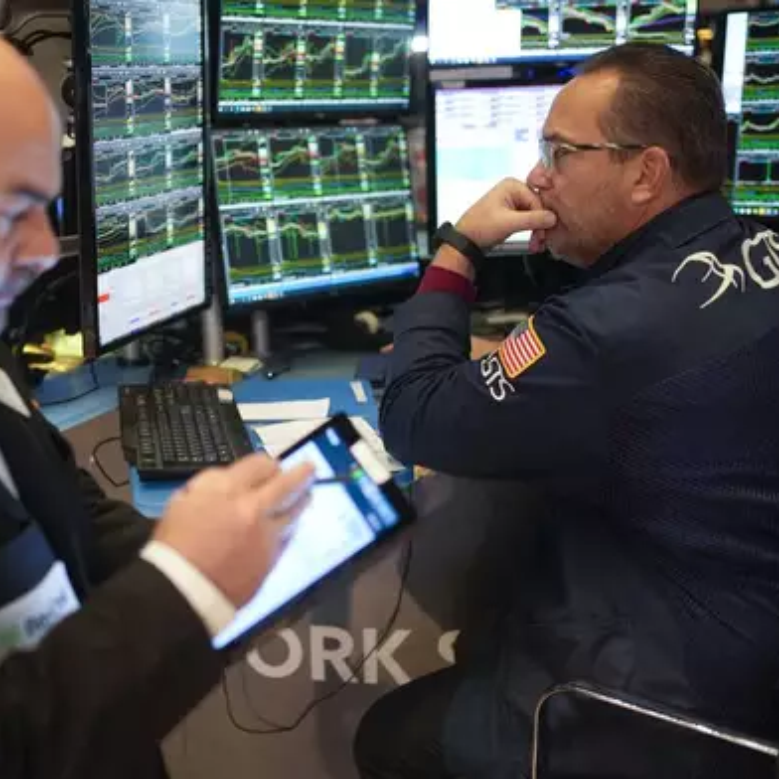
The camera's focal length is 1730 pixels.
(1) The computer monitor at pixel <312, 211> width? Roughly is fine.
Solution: 0.4 meters
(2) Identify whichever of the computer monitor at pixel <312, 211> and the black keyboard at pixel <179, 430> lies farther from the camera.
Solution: The computer monitor
